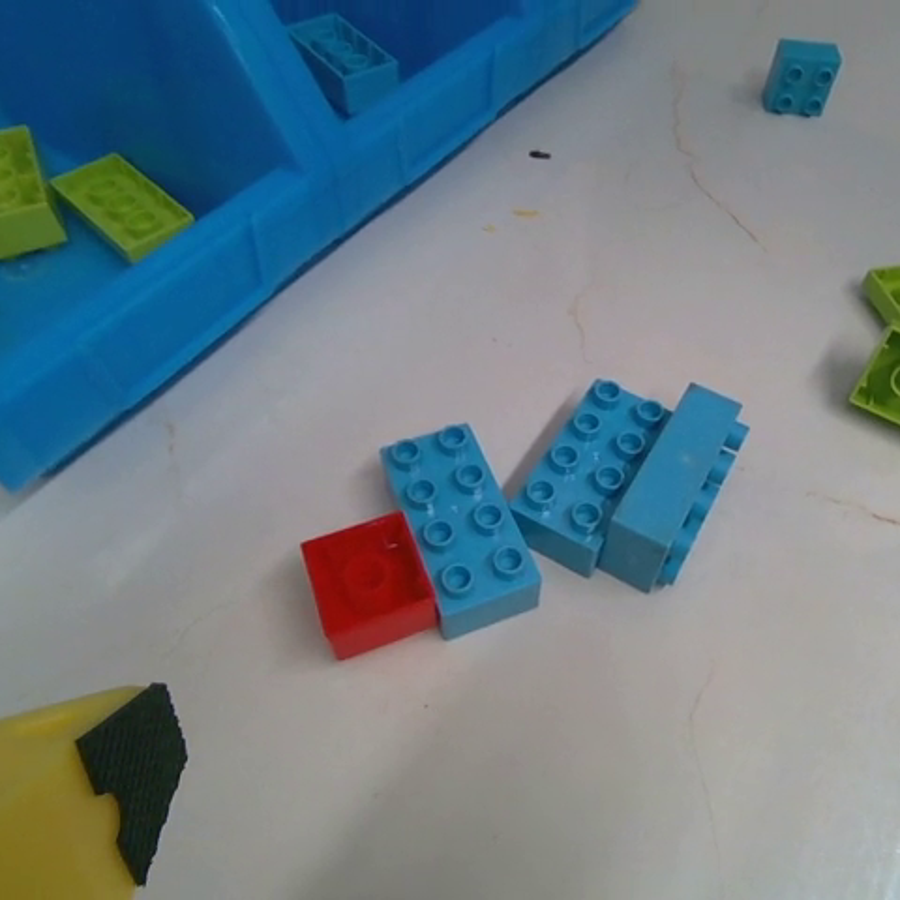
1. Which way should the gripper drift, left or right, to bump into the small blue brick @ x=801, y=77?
Right
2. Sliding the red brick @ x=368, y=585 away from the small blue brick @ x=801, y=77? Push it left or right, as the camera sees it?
Left
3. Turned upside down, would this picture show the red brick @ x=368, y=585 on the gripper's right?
Yes
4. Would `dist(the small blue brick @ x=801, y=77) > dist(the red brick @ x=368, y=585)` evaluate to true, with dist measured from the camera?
Yes
